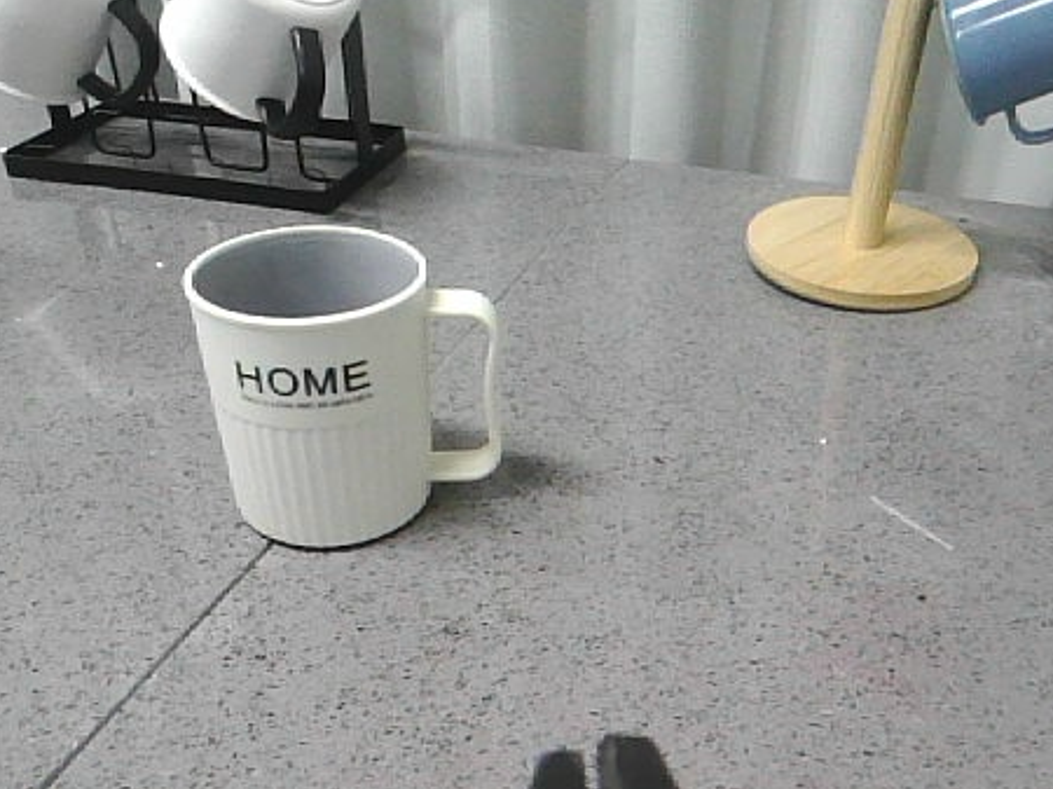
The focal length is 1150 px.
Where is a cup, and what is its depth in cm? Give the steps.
Position in the image: (363, 460)
Endpoints: (321, 226), (395, 529)
Span in the image = √((395 - 321)² + (529 - 226)²) = 312 px
Real span ≈ 11.6 cm
Distance = focal length × real span / span in the image = 1150 × 11.6 / 312 = 42.8 cm
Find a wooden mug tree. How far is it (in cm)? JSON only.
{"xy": [852, 251], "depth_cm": 63.1}
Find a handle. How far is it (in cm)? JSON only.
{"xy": [448, 303], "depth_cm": 41.1}
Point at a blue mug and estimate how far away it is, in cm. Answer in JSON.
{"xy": [1023, 38], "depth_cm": 53.5}
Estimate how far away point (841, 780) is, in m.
0.346
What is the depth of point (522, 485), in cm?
46.8
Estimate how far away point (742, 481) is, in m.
0.474
